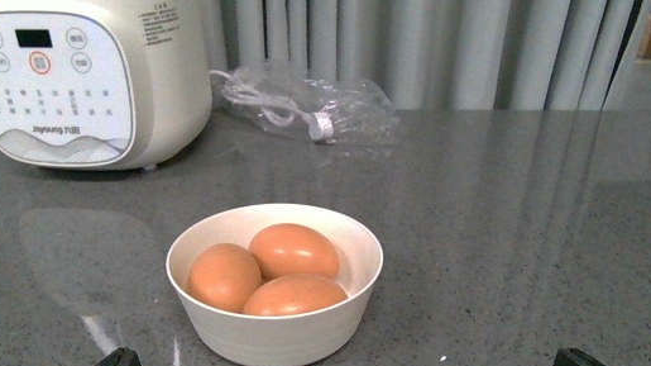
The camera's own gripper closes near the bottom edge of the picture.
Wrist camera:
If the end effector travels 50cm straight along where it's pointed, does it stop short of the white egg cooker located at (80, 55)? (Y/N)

N

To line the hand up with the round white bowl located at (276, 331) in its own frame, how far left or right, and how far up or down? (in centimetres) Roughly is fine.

2cm left, then 8cm down

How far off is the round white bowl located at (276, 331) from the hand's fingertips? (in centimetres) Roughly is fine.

13cm

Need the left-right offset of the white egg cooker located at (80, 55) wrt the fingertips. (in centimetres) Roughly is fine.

19cm left

